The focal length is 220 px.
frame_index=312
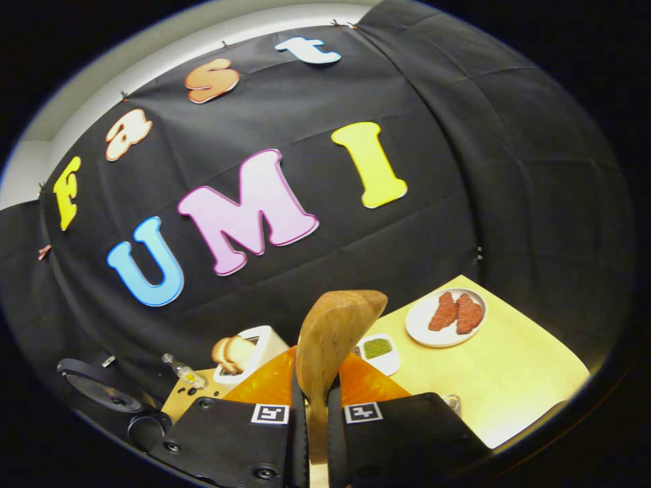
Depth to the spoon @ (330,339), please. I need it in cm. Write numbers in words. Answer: Eight centimetres.
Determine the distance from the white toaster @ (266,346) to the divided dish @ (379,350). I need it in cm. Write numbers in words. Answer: Twenty-seven centimetres.
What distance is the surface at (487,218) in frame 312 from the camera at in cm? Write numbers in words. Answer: Seventy centimetres.
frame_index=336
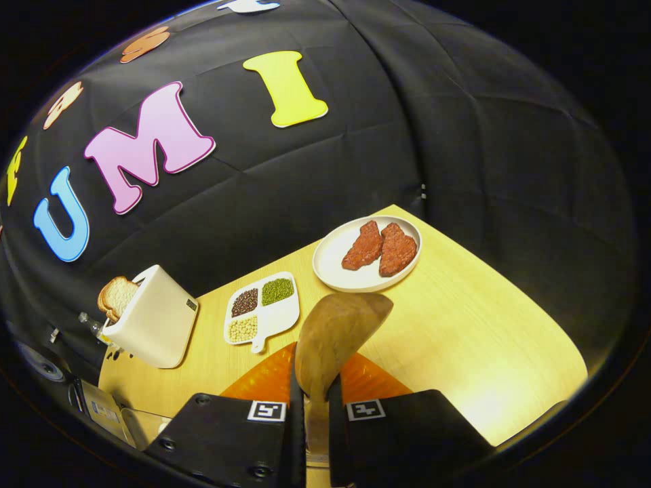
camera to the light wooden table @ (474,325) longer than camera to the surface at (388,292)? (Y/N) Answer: N.
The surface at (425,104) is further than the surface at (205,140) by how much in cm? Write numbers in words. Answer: Eight centimetres.
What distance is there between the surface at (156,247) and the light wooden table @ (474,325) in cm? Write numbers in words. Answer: Seventy-three centimetres.
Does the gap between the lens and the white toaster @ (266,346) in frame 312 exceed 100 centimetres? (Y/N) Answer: N.
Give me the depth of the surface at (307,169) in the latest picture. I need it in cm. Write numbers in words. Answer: Fifty-eight centimetres.
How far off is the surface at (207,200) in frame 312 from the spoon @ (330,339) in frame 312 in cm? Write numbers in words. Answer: Sixty-three centimetres.
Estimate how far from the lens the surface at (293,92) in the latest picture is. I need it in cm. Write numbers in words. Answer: Forty-six centimetres.
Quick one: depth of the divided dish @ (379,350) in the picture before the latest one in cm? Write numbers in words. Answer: Forty-five centimetres.
